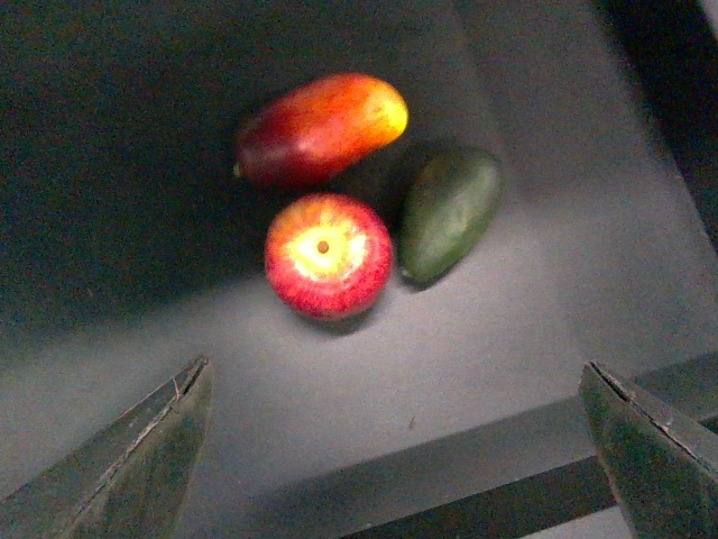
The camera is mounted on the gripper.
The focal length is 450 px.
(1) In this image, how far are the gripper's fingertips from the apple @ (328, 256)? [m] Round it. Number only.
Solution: 0.13
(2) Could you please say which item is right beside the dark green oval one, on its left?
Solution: The round red and yellow fruit
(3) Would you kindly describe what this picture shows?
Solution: A gripper's two fingers reach toward a round red and yellow fruit, an elongated red-orange item and a dark green oval item lying on a dark grey surface.
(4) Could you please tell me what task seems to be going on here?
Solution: Picking up produce items
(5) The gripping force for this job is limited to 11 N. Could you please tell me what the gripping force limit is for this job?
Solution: 11 N
